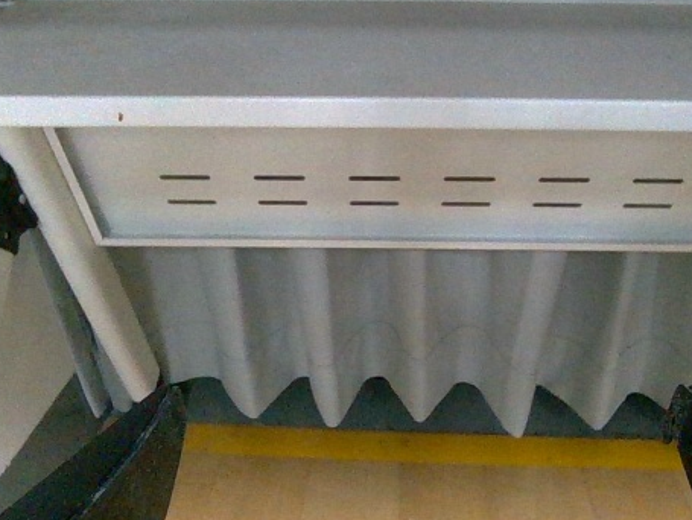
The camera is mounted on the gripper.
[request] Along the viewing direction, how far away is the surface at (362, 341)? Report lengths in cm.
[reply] roughly 76.4 cm
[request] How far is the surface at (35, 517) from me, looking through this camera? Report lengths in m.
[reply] roughly 0.071 m
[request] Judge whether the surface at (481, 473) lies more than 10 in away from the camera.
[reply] yes
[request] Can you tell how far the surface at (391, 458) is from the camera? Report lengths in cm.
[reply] roughly 76.9 cm
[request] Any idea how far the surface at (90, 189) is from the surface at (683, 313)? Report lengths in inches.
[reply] roughly 25.3 in
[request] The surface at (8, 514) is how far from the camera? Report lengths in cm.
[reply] roughly 7.0 cm
